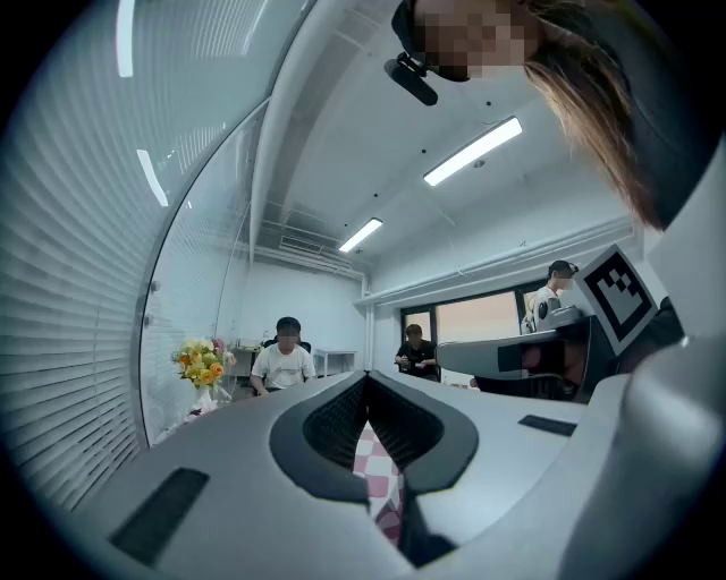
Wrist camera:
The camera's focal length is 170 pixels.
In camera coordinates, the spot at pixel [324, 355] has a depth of 3.56 metres.
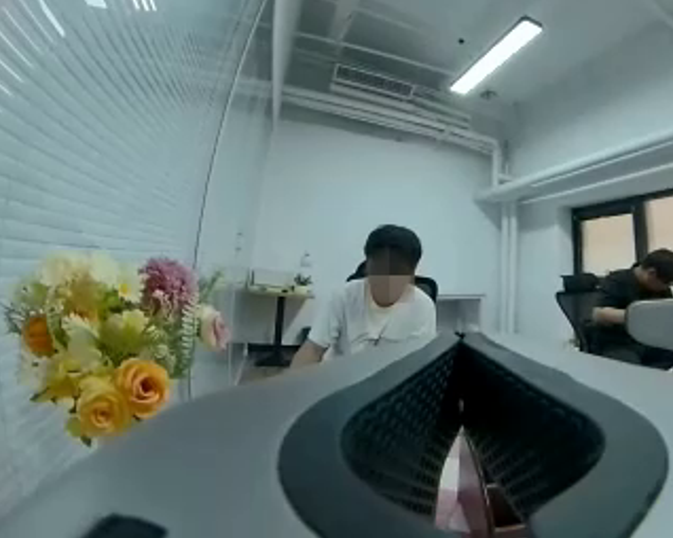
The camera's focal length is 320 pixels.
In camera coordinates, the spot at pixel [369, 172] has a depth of 3.71 metres.
